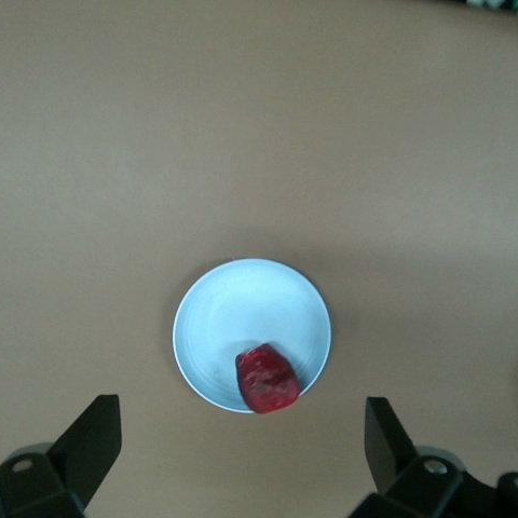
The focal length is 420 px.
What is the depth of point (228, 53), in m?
0.513
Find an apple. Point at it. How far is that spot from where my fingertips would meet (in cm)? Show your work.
Where the fingertips would meet: pixel (242, 421), depth ≈ 16.4 cm
Apple: pixel (266, 378), depth ≈ 49.2 cm
Ahead = object depth − fingertip depth = 49.2 − 16.4 = 32.8 cm
Right of the fingertips ≈ 0.7 cm
Down from the fingertips ≈ 7.3 cm
Distance = √(ahead² + right² + down²) = √(32.8² + 0.7² + 7.3²) = 33.6 cm
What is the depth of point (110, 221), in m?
0.521
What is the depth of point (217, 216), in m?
0.532
